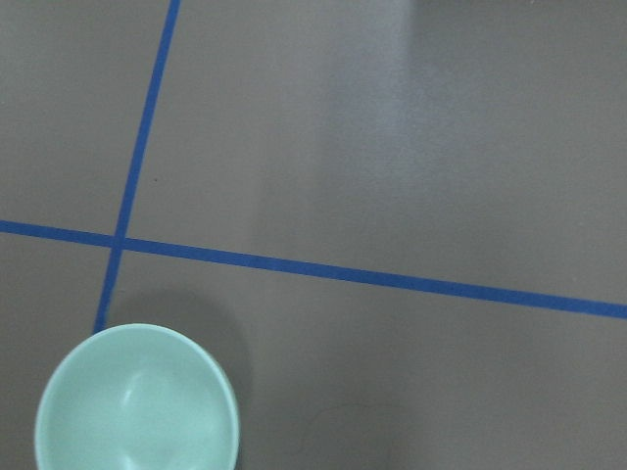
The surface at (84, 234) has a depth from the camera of 37.6 centimeters.
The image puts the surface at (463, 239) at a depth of 34.1 centimeters.
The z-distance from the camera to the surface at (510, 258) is 33.4 centimeters.
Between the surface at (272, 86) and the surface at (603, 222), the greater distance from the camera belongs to the surface at (272, 86).
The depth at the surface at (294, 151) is 36.9 centimeters.
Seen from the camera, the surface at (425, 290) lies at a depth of 33.7 centimeters.
